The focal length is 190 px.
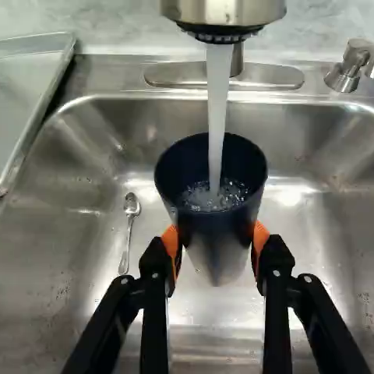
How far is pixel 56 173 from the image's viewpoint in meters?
0.312

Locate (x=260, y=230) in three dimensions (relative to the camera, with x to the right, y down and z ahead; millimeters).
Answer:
(61, 37, 147)

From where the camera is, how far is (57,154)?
310 mm

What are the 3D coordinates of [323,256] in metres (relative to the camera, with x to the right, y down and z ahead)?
(0.280, 0.144, 0.341)

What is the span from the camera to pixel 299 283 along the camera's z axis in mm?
107

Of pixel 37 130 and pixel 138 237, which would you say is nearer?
pixel 37 130

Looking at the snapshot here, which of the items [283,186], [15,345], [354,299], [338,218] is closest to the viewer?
[15,345]

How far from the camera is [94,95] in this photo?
0.325 meters

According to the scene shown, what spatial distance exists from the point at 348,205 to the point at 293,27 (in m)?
0.339

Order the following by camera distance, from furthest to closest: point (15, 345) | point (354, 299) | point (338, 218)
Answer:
point (338, 218), point (354, 299), point (15, 345)

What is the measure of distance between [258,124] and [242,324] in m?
0.368

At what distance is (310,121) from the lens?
0.979 ft

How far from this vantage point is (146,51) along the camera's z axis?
1.200 ft

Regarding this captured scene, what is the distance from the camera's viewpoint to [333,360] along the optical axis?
0.070m

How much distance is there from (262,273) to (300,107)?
0.281 metres

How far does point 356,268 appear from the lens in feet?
0.955

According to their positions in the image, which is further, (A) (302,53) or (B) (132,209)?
(B) (132,209)

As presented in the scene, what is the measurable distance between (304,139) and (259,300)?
0.323 meters

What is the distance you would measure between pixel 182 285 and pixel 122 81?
388mm

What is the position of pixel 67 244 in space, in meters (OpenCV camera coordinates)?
(-0.203, 0.101, 0.347)

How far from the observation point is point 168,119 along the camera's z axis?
34.3cm

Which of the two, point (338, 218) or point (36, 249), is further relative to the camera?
point (338, 218)

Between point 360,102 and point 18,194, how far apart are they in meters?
0.502
